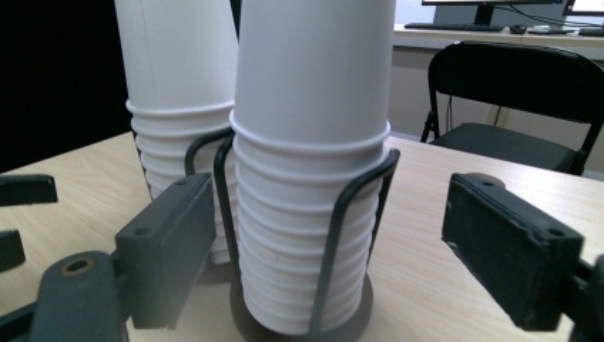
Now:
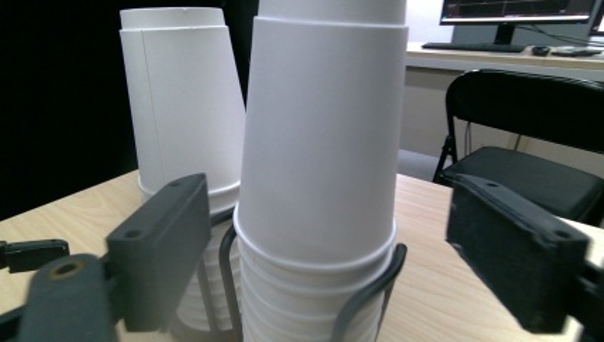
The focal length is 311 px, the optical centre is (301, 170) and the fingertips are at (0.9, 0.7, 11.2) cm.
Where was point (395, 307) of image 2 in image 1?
[383, 241]
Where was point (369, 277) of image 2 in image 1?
[364, 166]
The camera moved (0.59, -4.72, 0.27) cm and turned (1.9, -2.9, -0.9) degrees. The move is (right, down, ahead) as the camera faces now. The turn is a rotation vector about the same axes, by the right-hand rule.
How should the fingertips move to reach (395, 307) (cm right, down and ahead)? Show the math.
In image 1: (383, 241)
Lens distortion: small
Corrected for the turn = (383, 241) rotated by (-1.9, 2.9, 0.9) degrees = (400, 255)
Shift in y = 255 - 307 = -52 px
Pixels from centre = 255 - 170 = 85 px
Depth = (focal length * move down - pixels from centre * move ahead) / shift = (311 * (-4.72) - 85 * 0.27) / (-52) = (-1467.92 - 22.95) / (-52) = -1490.87 / (-52) = 28.7 cm
Right of the camera = (x - centre x) * depth / focal length = (395 - 301) * 28.7 / 311 = 8.7 cm
Down from the camera = (y - centre y) * depth / focal length = (307 - 170) * 28.7 / 311 = 12.6 cm
Offset = (right, down, depth) - fingertips = (8.7, 12.6, 28.7) - (0.9, 0.7, 11.2) = (7.8, 11.9, 17.5) cm
If I closed now, would that point be between the fingertips? no
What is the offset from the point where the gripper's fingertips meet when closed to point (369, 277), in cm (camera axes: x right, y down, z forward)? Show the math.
In image 1: (364, 166)
Lens distortion: small
Corrected for the turn = (364, 166) rotated by (-1.9, 2.9, 0.9) degrees = (381, 177)
Shift in y = 177 - 277 = -100 px
Pixels from centre = 177 - 170 = 7 px
Depth = (focal length * move down - pixels from centre * move ahead) / shift = (311 * (-4.72) - 7 * 0.27) / (-100) = (-1467.92 - 1.89) / (-100) = -1469.81 / (-100) = 14.7 cm
Right of the camera = (x - centre x) * depth / focal length = (369 - 301) * 14.7 / 311 = 3.2 cm
Down from the camera = (y - centre y) * depth / focal length = (277 - 170) * 14.7 / 311 = 5.1 cm
Offset = (right, down, depth) - fingertips = (3.2, 5.1, 14.7) - (0.9, 0.7, 11.2) = (2.3, 4.4, 3.5) cm
If I closed now, would that point be between the fingertips? no
